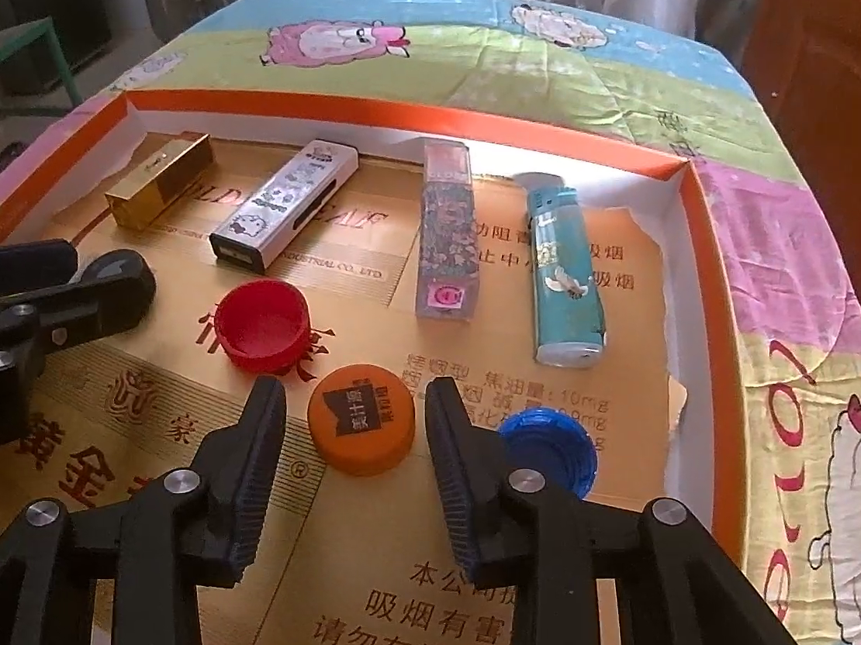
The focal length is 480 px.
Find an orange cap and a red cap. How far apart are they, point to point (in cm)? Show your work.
Orange cap: pixel (361, 418), depth ~ 12.3 cm
Red cap: pixel (264, 329), depth ~ 15.3 cm
Gap in the image plane ~ 3.7 cm
Depth gap = 15.3 - 12.3 = 3.0 cm
Distance = sqrt(gap in the image plane**2 + depth gap**2) = sqrt(3.7**2 + 3.0**2) = 4.8 cm
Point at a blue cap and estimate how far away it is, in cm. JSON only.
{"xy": [551, 449], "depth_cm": 11.8}
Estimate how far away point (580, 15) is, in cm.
38.8
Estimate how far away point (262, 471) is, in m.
0.09
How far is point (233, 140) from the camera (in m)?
0.25
